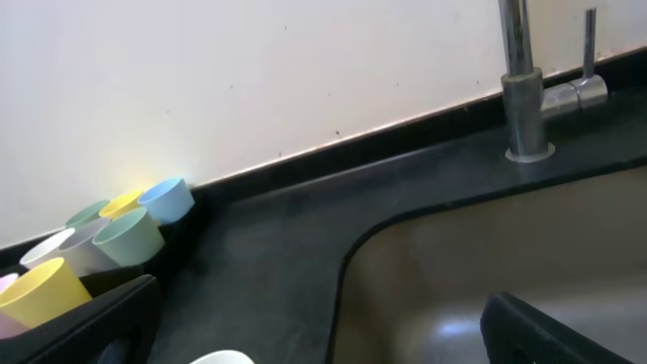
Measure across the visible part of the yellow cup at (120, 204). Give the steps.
Real span ≈ 6.6 cm
Edges: (101, 215), (139, 195)
Span in pixels = √((139 - 101)² + (215 - 195)²) = 43 px
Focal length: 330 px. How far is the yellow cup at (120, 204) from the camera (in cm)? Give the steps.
Depth = focal length × real span / span in pixels = 330 × 6.6 / 43 = 50.7 cm
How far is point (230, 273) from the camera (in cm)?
40.2
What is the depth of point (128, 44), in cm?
48.2
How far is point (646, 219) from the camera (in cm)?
31.1
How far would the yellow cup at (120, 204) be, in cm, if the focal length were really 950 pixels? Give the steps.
Depth = focal length × real span / span in pixels = 950 × 6.6 / 43 = 145.8 cm
